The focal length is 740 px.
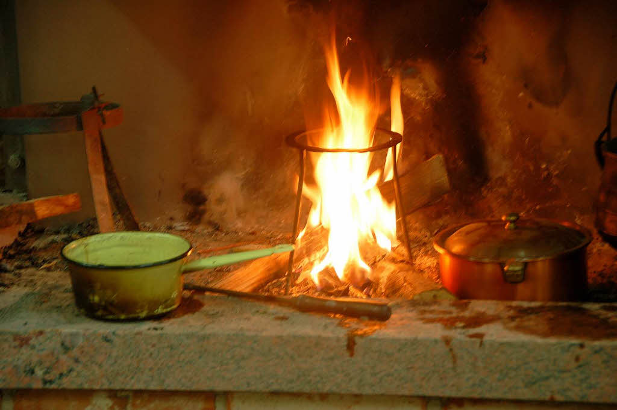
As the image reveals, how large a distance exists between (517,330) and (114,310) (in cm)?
107

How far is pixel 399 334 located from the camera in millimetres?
1922

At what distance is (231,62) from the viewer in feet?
10.3

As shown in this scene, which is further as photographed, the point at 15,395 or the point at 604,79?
the point at 604,79

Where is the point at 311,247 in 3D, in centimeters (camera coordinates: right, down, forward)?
(1, 17, 291)

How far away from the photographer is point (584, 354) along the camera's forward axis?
6.13ft

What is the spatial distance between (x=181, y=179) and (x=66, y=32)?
0.77 m

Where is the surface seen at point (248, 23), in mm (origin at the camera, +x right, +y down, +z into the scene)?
(-251, -761, 3102)

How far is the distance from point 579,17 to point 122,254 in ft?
6.61

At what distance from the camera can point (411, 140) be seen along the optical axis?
10.5 ft

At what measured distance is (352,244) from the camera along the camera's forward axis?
278 centimetres

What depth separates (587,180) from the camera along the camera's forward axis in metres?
3.12

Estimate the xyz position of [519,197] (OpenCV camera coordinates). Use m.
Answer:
(0.90, -0.03, 3.17)

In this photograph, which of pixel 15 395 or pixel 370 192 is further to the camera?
pixel 370 192

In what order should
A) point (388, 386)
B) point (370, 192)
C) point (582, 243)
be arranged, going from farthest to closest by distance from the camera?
1. point (370, 192)
2. point (582, 243)
3. point (388, 386)

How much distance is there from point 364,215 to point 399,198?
233mm

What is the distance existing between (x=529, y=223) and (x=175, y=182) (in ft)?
5.03

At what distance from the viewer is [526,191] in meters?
3.16

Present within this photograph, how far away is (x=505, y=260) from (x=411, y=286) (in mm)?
384

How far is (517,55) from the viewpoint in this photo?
3.05m

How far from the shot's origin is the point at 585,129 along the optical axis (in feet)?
10.1

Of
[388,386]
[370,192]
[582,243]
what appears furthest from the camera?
[370,192]

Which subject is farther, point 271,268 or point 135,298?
point 271,268
